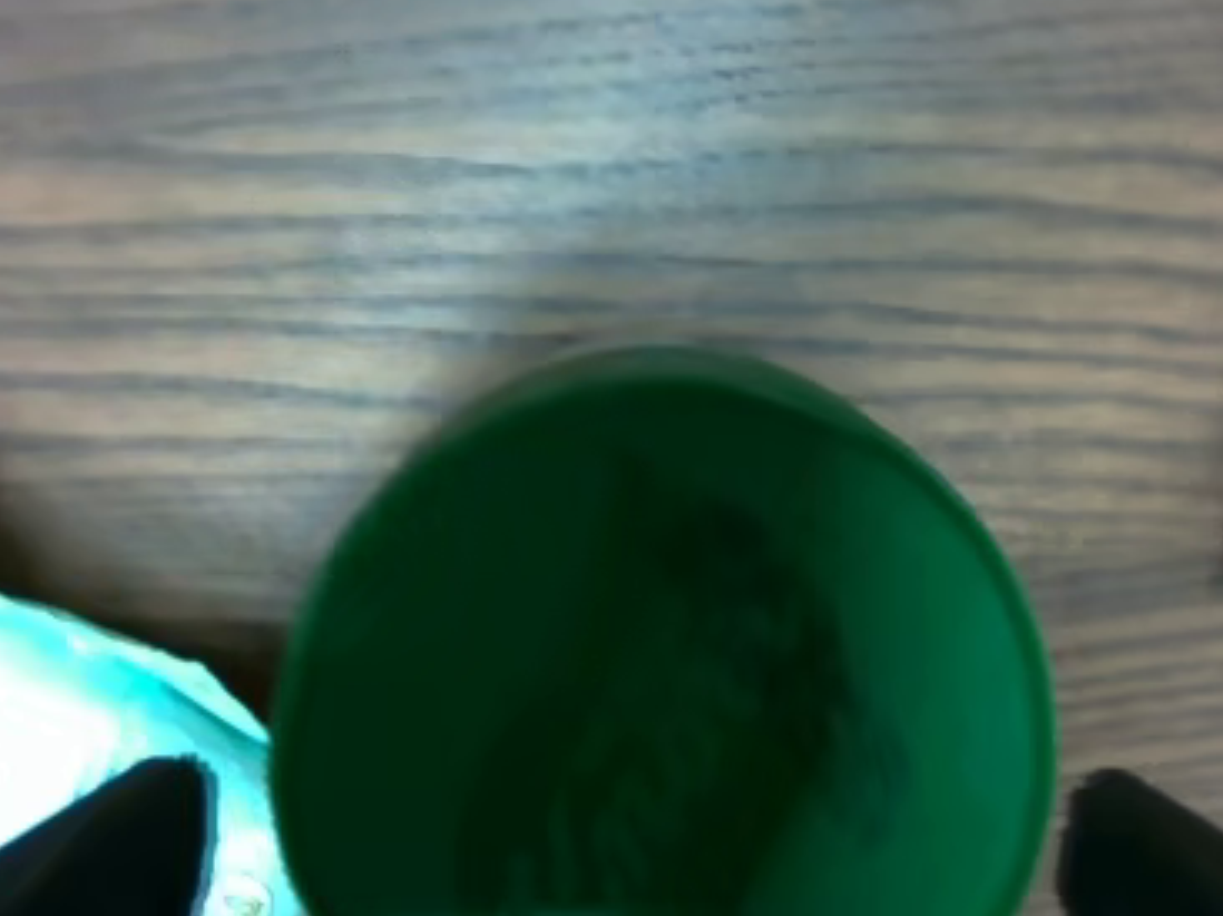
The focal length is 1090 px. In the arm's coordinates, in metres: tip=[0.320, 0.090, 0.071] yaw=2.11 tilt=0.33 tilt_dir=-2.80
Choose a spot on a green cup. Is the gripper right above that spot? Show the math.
Green cup: pixel (663, 687)
Going straight down, the gripper lands at: (643, 821)
Offset right in the picture ≈ 0.001 m
Offset up in the picture ≈ 0.016 m
Picture right, in the arm's axes = (cos(yaw), sin(yaw)) = (cos(2.11), sin(2.11)) = (-0.513, 0.858)
Picture up, in the arm's axes = (-sin(yaw), cos(yaw)) = (-0.858, -0.513)
Move = offset right × picture right + offset up × picture up = 0.001 × (-0.513, 0.858) + 0.016 × (-0.858, -0.513) = (-0.014, -0.007) m
New position = tip + move = (0.320, 0.090) + (-0.014, -0.007) = (0.306, 0.083) m
Distance to move = √((-0.014)² + (-0.007)²) = 0.016 m
Lined up (within 0.02 m)? 0.016 < 0.02, so yes
